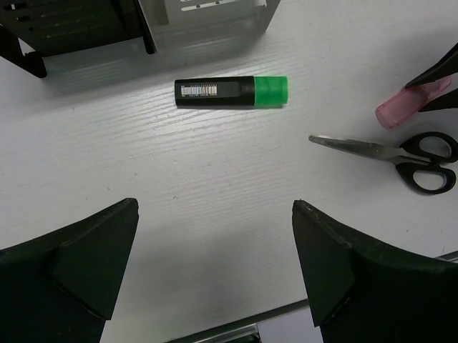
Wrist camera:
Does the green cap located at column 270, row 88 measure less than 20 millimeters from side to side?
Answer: No.
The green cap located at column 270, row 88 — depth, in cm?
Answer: Estimated at 25.7 centimeters.
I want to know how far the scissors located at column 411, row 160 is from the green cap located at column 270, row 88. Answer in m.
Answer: Estimated: 0.164 meters.
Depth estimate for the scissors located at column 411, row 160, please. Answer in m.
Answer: 0.284 meters or so.
